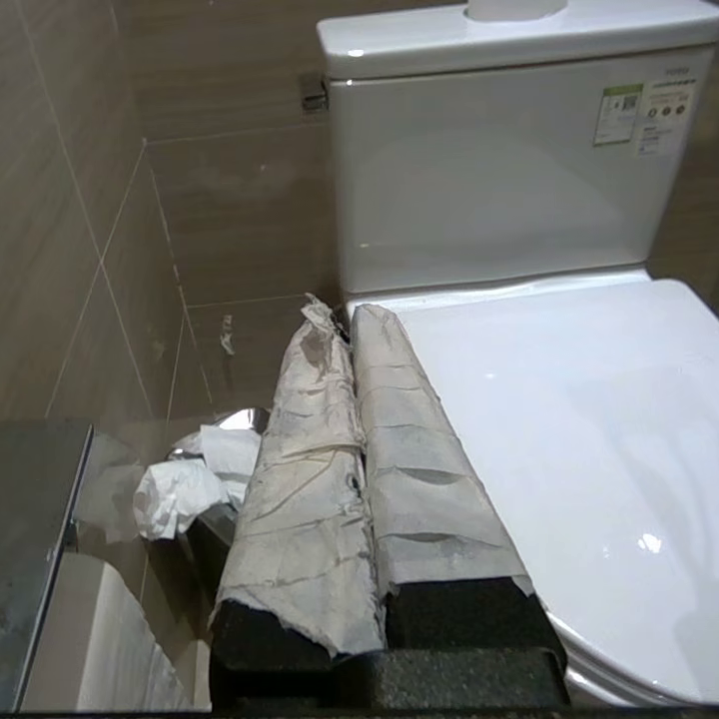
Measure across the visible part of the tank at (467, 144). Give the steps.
Physical span ≈ 41.1 cm
Opposite edges: (334, 157), (691, 124)
Apparent span = √((691 − 334)² + (157 − 124)²) = 359 px
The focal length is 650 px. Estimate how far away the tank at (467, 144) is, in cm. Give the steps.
Depth = focal length × physical span / apparent span = 650 × 41.1 / 359 = 74.4 cm
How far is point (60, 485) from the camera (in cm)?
30.5
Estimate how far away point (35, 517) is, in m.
0.291
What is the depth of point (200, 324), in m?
1.222
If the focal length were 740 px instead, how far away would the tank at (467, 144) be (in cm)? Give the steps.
Depth = focal length × physical span / apparent span = 740 × 41.1 / 359 = 84.7 cm
